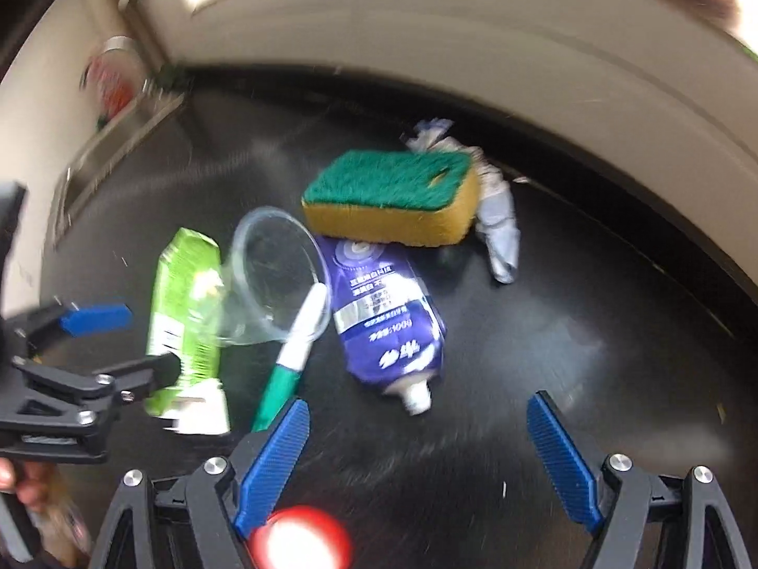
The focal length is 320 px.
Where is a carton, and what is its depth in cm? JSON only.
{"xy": [186, 307], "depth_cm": 15.3}
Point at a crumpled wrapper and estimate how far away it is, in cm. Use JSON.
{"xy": [496, 218], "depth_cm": 18.1}
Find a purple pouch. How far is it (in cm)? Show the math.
Position in the image: (383, 317)
Edges: (338, 334), (437, 309)
Size in the image = √((437 - 338)² + (334 - 309)²) = 102 px
Actual size ≈ 5.2 cm
Distance = focal length · actual size / size in the image = 320 · 5.2 / 102 = 16.3 cm
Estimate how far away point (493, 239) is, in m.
0.180
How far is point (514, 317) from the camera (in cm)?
17.8
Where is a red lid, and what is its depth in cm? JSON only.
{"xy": [300, 550], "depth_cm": 12.5}
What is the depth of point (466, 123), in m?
0.213
